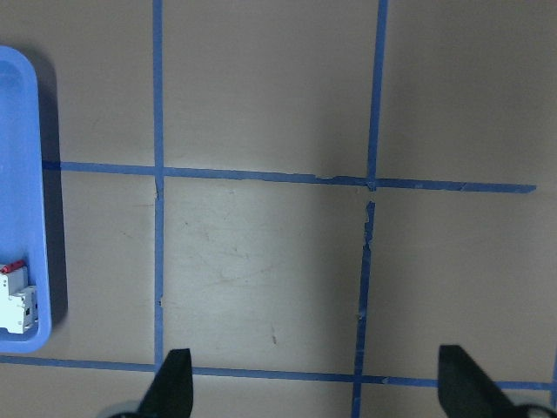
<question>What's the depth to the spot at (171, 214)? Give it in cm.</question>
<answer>46.2 cm</answer>
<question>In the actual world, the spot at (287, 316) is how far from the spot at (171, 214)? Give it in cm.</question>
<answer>18.1 cm</answer>
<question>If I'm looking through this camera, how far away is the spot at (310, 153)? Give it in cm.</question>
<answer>45.2 cm</answer>
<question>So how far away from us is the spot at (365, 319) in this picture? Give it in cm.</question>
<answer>48.0 cm</answer>
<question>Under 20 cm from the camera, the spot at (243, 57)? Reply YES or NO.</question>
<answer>NO</answer>
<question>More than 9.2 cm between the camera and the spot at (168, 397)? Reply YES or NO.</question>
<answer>YES</answer>
